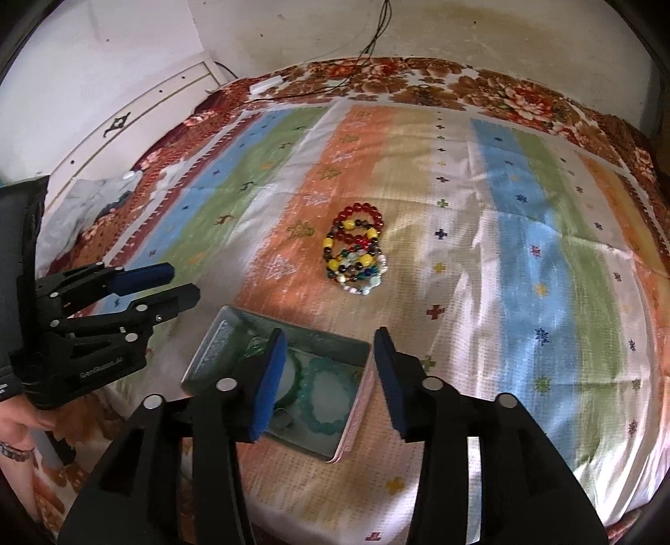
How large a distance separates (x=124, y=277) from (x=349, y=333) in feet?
0.693

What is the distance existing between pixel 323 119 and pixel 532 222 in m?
0.524

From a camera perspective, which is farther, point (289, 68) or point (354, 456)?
point (289, 68)

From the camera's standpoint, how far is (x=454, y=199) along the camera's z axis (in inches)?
13.22

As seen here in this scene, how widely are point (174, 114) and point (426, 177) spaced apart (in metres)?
1.065

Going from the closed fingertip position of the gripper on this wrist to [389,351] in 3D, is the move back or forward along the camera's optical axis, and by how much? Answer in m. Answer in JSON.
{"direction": "back", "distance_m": 0.032}

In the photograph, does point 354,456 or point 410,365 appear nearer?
point 410,365

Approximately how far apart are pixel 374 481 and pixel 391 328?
0.151 meters

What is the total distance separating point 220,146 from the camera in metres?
0.588

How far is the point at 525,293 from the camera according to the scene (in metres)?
0.241

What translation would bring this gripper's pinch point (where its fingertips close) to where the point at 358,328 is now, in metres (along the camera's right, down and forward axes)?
(0.023, 0.018, 0.128)

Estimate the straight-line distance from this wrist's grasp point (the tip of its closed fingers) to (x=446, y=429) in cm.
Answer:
8.0

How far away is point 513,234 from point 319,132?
453mm

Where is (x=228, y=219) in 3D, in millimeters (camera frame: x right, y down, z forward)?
(-171, -90, 387)

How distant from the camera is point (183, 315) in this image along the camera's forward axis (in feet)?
0.945

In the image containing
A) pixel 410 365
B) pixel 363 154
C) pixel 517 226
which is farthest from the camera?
pixel 363 154

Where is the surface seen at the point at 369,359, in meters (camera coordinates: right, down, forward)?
(0.024, 0.057, 0.167)

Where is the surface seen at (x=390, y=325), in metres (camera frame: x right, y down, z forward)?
(0.058, 0.051, 0.254)

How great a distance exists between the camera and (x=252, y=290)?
0.302 meters

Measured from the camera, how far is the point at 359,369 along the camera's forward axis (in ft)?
0.741

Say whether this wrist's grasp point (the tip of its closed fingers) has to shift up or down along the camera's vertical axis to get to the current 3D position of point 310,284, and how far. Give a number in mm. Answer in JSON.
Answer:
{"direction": "up", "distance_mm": 25}

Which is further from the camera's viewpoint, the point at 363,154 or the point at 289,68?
the point at 289,68

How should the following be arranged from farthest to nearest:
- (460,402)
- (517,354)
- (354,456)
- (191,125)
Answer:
(191,125), (517,354), (354,456), (460,402)

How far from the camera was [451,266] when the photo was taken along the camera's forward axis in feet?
0.913

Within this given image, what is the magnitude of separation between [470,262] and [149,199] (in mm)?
697

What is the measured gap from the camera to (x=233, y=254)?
340 mm

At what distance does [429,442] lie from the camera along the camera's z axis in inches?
2.08
